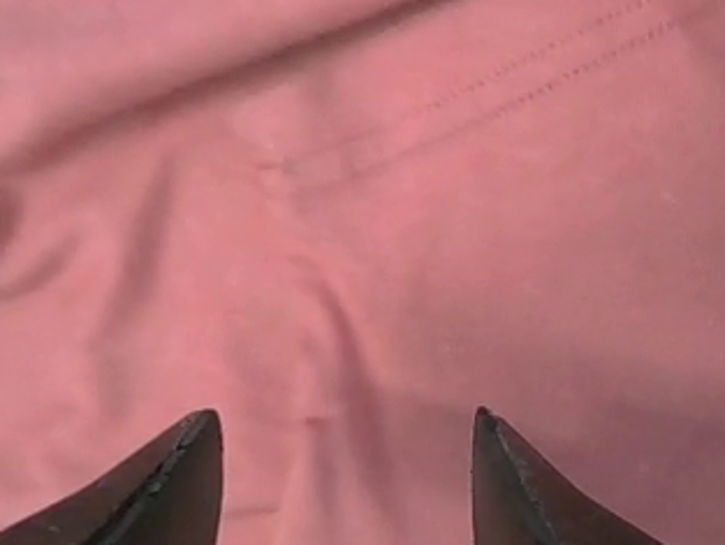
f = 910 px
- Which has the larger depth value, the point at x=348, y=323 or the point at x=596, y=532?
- Between the point at x=596, y=532 and the point at x=348, y=323, the one that lies farther from the camera is the point at x=348, y=323.
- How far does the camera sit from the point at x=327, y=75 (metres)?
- Relative to the camera, the point at x=327, y=75 sits at a depth of 0.189 meters.
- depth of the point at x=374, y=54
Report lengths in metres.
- In this image, the depth of the point at x=374, y=54 is roughly 0.187 meters.
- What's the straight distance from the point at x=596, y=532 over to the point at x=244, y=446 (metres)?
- The point at x=596, y=532 and the point at x=244, y=446 are 0.120 meters apart.
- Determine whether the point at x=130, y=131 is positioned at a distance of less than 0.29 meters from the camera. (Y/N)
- Y
